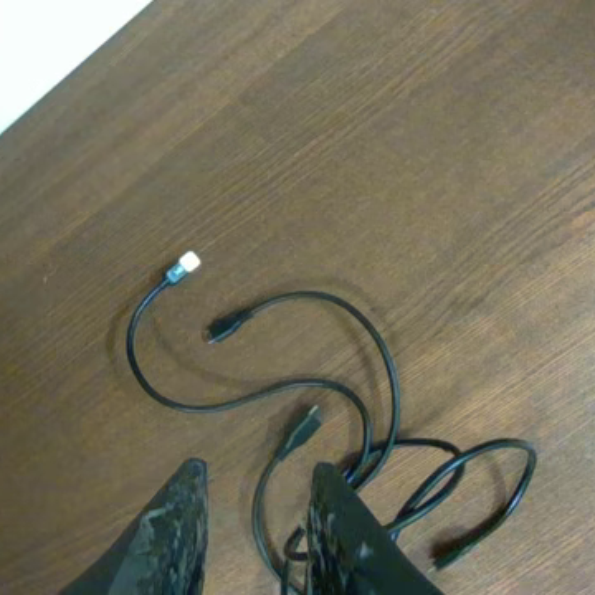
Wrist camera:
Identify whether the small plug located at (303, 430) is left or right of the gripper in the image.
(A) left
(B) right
(B) right
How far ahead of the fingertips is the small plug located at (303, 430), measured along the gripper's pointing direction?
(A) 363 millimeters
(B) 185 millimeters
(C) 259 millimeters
(C) 259 millimeters
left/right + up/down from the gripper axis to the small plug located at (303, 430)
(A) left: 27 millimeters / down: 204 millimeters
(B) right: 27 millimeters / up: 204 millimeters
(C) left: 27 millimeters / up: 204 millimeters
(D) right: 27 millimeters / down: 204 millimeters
(D) right: 27 millimeters / down: 204 millimeters
